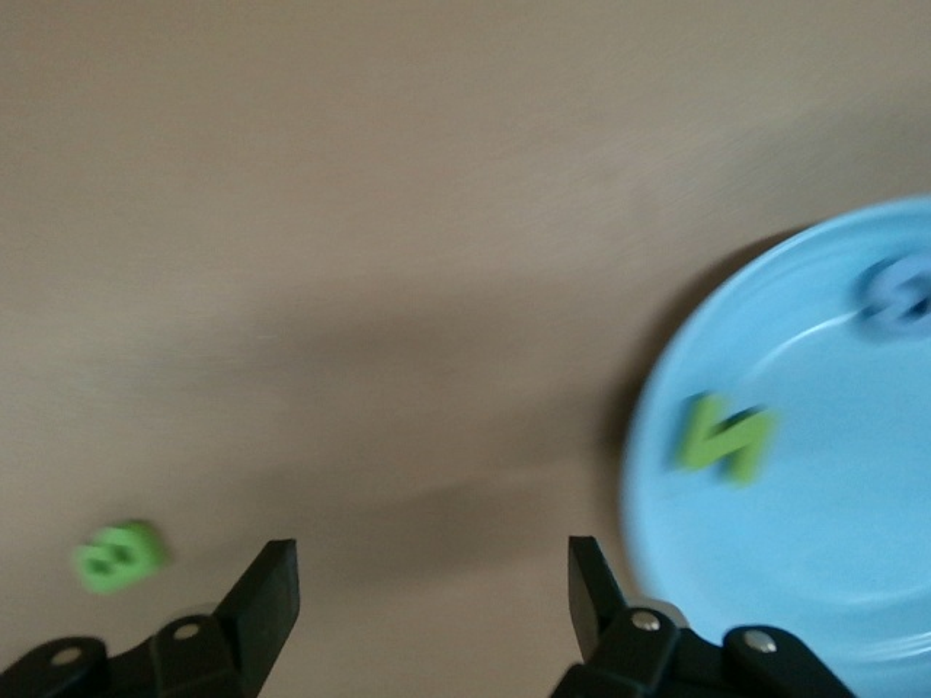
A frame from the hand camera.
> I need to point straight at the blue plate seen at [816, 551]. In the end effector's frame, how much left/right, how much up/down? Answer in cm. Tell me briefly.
Move the gripper 15.1 cm right and 2.7 cm down.
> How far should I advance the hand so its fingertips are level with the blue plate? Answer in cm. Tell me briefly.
I'd say 5.5 cm.
